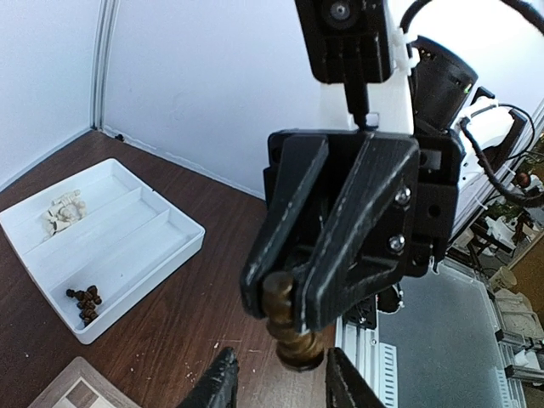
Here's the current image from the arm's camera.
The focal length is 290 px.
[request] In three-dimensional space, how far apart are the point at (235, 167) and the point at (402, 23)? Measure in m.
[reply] The point at (235, 167) and the point at (402, 23) are 0.609m apart.
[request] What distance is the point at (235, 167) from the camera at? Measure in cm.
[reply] The distance from the camera to the point at (235, 167) is 68.7cm.
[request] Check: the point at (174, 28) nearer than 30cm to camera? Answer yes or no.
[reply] No
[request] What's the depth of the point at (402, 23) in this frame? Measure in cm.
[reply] The distance from the camera to the point at (402, 23) is 10.1cm.
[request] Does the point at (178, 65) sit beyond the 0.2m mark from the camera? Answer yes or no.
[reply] Yes
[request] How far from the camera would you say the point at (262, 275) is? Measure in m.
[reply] Looking through the camera, the point at (262, 275) is about 0.078m away.
